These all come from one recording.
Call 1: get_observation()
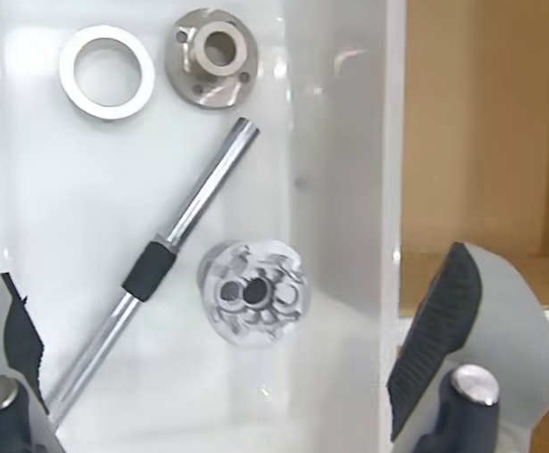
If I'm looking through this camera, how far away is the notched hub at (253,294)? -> ~0.219 m
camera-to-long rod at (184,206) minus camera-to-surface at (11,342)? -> ~0.162 m
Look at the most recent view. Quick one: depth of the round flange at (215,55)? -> ~0.245 m
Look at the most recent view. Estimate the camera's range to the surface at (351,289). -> ~0.232 m
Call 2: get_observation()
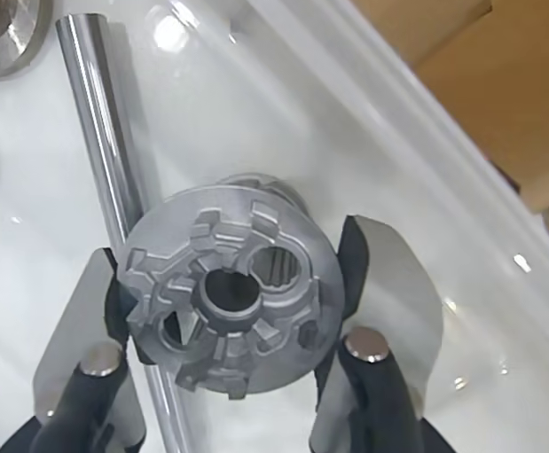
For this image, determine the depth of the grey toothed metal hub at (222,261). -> ~0.107 m
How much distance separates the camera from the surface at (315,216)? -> ~0.156 m
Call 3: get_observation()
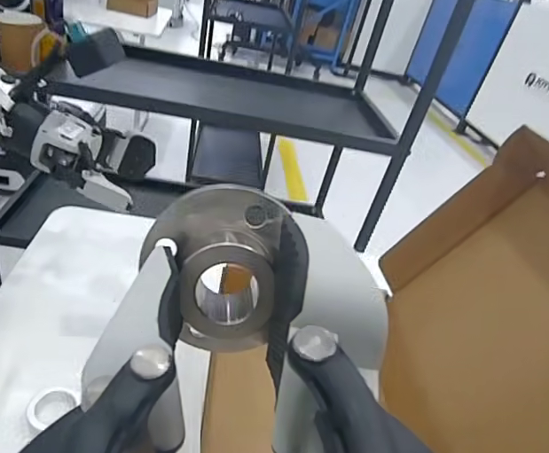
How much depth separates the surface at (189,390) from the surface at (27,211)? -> ~0.479 m
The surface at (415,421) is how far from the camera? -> ~0.404 m
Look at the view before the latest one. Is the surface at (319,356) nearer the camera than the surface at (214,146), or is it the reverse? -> the surface at (319,356)
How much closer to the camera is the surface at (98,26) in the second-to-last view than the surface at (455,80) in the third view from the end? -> 0.183 m
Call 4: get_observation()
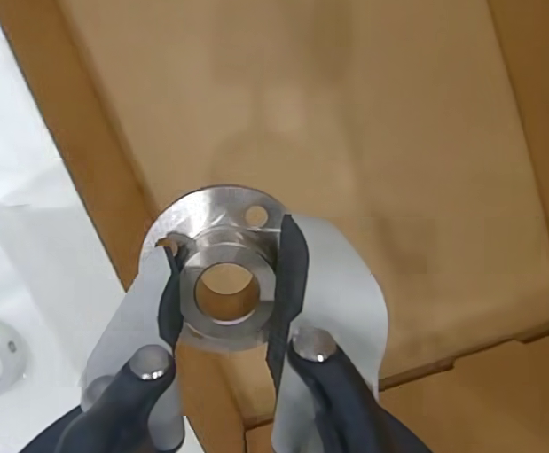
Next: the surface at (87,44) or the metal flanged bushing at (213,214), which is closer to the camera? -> the metal flanged bushing at (213,214)
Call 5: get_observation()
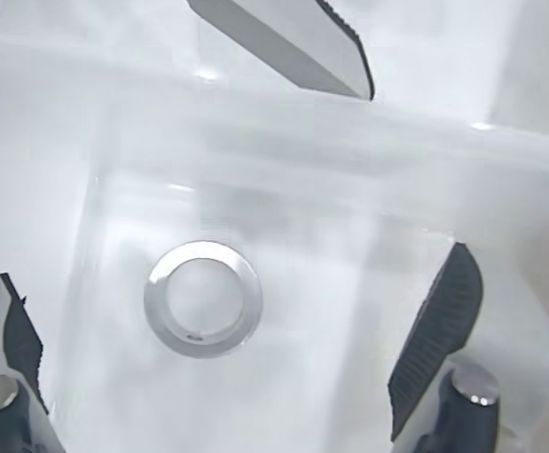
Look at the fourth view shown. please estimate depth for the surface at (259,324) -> ~0.129 m
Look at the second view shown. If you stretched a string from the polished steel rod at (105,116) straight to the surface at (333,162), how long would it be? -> ~0.080 m
